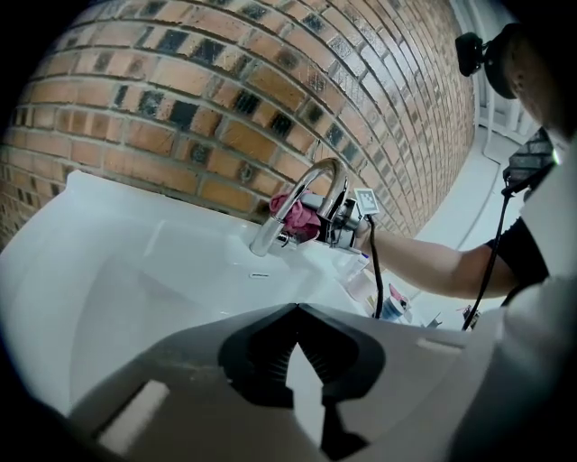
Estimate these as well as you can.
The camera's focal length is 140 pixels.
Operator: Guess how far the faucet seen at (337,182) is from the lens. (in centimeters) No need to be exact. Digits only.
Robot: 15
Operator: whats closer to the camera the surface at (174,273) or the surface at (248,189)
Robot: surface at (174,273)
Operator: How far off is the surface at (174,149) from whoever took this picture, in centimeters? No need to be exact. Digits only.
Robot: 19
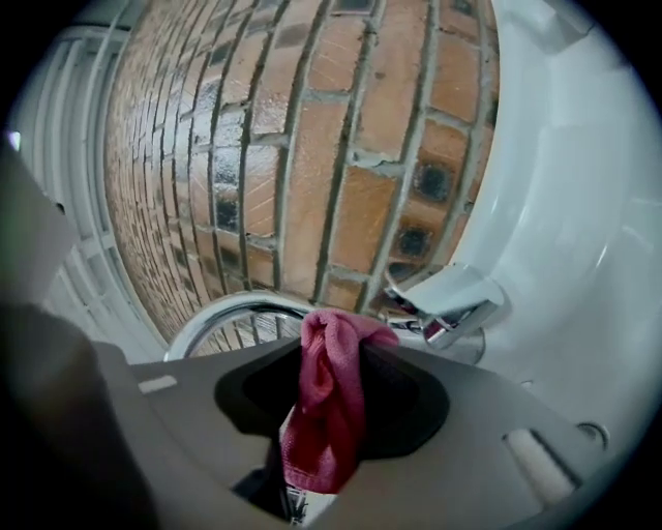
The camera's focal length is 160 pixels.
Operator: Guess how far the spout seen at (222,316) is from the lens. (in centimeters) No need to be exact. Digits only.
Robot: 11
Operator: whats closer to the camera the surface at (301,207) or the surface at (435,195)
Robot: surface at (435,195)
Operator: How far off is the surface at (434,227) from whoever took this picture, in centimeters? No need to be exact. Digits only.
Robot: 14
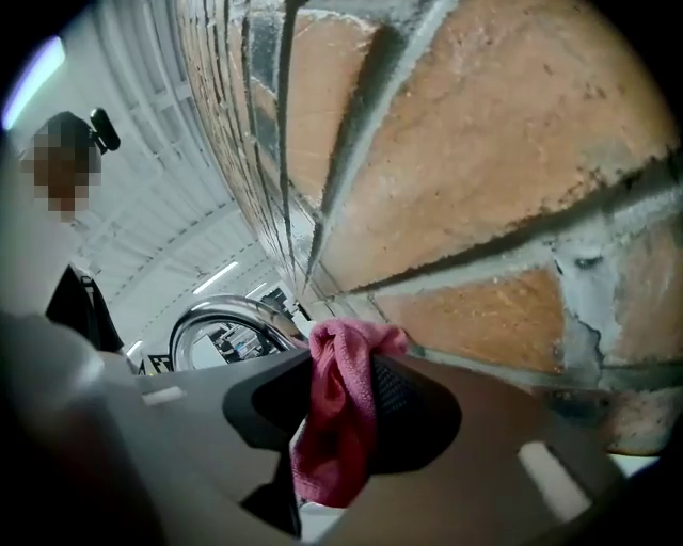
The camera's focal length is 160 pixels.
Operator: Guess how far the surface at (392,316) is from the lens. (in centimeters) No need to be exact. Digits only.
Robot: 12
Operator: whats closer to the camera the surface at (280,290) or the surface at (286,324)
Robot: surface at (286,324)
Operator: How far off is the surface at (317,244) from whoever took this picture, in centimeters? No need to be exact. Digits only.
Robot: 16
